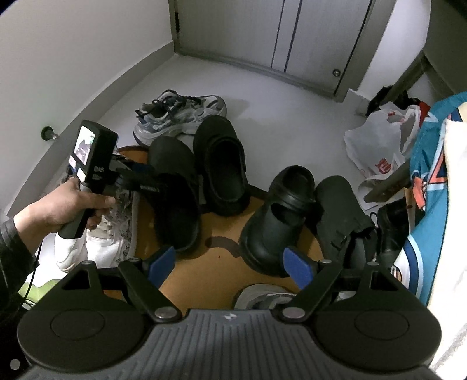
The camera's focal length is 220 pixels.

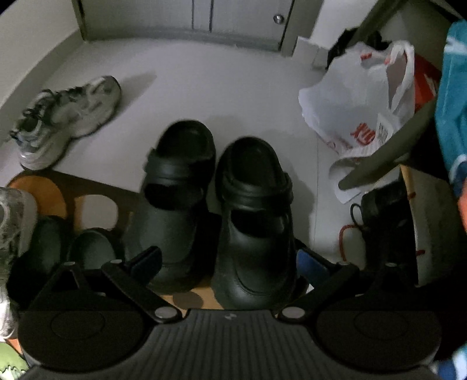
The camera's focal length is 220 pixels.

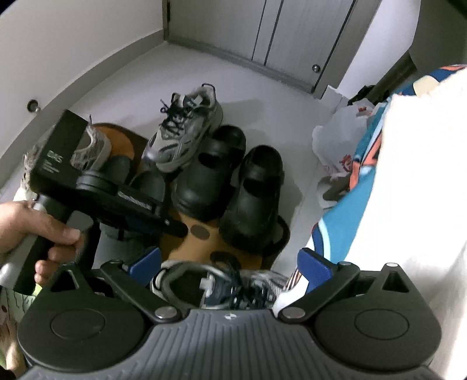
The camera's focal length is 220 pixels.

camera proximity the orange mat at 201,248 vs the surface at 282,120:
the orange mat at 201,248
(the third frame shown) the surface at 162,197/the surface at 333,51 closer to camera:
the surface at 162,197
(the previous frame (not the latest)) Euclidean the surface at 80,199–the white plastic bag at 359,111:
19.3 inches
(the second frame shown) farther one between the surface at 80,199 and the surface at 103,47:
the surface at 103,47
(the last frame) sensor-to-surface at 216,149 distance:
17.3 inches
